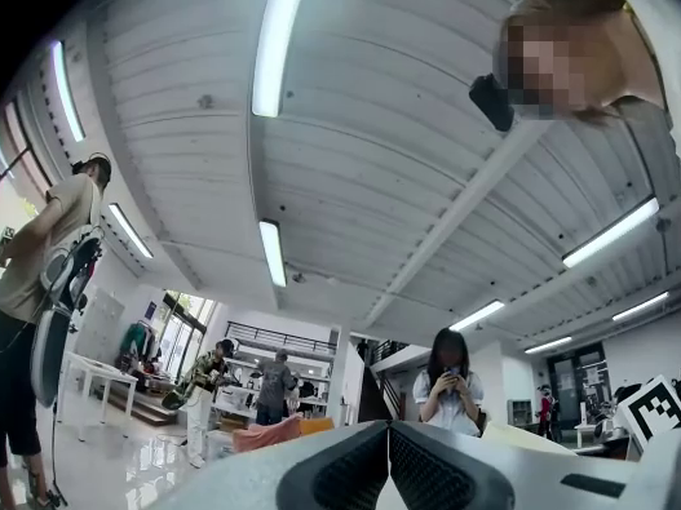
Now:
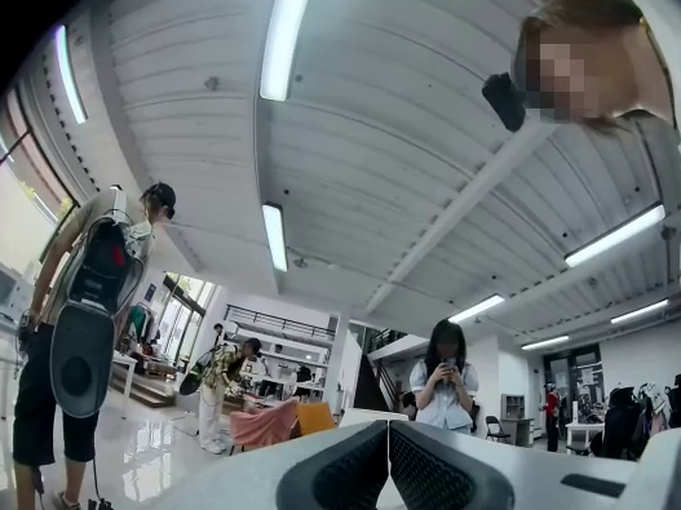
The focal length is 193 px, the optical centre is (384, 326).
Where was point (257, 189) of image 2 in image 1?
[254, 206]
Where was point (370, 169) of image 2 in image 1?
[364, 182]
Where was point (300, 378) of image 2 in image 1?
[303, 394]
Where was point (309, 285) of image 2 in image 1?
[309, 300]
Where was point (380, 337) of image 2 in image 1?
[382, 349]
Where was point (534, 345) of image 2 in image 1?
[537, 348]
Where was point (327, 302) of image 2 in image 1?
[327, 316]
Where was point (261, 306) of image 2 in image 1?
[262, 322]
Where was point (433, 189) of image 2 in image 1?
[427, 199]
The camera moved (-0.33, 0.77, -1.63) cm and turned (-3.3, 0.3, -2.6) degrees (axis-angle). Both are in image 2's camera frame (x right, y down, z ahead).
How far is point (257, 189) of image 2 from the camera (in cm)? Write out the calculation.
In image 1: (254, 206)
Lens distortion: too large to triangulate
Estimated depth ≈ 146.3 cm
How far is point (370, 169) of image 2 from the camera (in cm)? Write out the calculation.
In image 1: (364, 182)
Lens distortion: too large to triangulate
Estimated depth ≈ 152.5 cm
